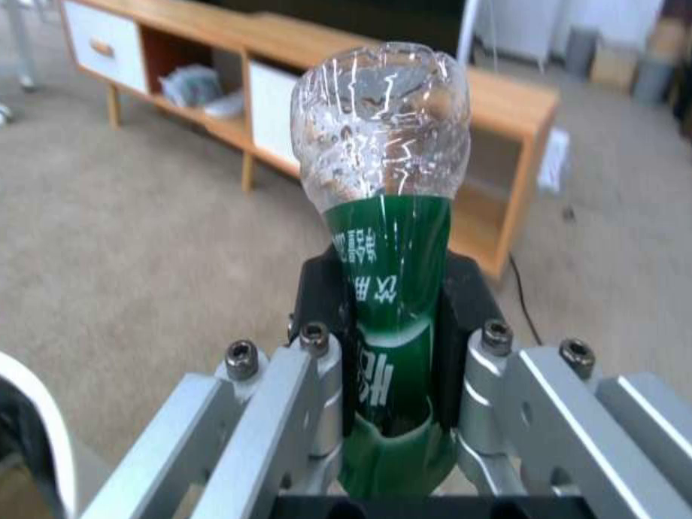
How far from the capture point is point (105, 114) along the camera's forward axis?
1611mm

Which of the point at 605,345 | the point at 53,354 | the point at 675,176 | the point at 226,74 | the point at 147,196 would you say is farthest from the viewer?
the point at 675,176

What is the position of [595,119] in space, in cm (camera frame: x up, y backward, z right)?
(62.8, -215.8, 149.4)

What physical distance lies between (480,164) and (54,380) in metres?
1.072

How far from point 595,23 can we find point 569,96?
1.010 metres

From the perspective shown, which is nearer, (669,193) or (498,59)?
(669,193)

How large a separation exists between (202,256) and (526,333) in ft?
2.829

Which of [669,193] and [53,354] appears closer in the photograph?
[53,354]

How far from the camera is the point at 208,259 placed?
3.291 feet

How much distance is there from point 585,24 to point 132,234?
362.8 centimetres

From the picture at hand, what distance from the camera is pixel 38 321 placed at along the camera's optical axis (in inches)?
31.94

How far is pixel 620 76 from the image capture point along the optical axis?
2.715 m

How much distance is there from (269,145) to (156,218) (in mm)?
383

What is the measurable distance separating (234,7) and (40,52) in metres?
1.519

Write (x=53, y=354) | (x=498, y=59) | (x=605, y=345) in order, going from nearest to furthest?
1. (x=53, y=354)
2. (x=605, y=345)
3. (x=498, y=59)

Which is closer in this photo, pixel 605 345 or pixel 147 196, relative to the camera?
pixel 605 345

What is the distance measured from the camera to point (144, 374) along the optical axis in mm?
743

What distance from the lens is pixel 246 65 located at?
1.048 metres

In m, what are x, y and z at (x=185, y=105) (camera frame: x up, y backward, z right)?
(0.396, -1.259, -0.552)

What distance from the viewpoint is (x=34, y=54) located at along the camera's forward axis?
2113mm

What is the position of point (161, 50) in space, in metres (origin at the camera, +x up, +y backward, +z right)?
(0.566, -1.323, -0.668)

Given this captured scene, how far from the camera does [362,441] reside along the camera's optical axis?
3.99 inches

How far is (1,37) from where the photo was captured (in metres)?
2.267
